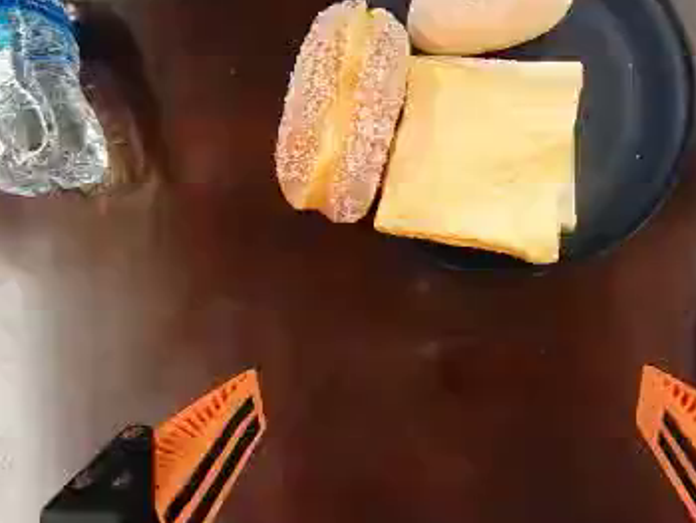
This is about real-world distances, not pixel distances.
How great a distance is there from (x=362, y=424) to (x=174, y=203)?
0.19 meters

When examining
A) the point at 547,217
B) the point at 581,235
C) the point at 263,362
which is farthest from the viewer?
the point at 263,362

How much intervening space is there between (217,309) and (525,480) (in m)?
0.23

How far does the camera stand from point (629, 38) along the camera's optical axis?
297mm

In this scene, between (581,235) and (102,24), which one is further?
(102,24)

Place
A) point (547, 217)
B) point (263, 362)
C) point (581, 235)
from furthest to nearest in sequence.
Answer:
1. point (263, 362)
2. point (581, 235)
3. point (547, 217)

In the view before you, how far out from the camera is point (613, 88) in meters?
0.30

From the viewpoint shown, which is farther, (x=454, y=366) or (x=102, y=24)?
(x=102, y=24)

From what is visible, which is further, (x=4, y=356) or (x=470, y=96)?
(x=4, y=356)

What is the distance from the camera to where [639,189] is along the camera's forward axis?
0.28 metres

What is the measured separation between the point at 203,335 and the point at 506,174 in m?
0.22

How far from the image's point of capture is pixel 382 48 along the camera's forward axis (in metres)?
0.27

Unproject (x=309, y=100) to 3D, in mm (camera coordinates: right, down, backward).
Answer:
(-19, -84, -259)

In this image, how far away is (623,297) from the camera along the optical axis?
0.28 m

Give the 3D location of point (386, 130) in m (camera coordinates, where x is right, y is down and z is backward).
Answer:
(0.022, -0.073, -0.266)

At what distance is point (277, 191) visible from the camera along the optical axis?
33.5 cm

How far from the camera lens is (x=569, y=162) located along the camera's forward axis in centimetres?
26.4

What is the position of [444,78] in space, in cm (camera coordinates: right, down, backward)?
(5.9, -11.1, -28.4)

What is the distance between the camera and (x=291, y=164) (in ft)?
0.87

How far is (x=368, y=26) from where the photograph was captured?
274 mm

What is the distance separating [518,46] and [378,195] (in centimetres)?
14.3

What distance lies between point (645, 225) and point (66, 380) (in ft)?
1.29

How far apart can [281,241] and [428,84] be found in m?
0.14
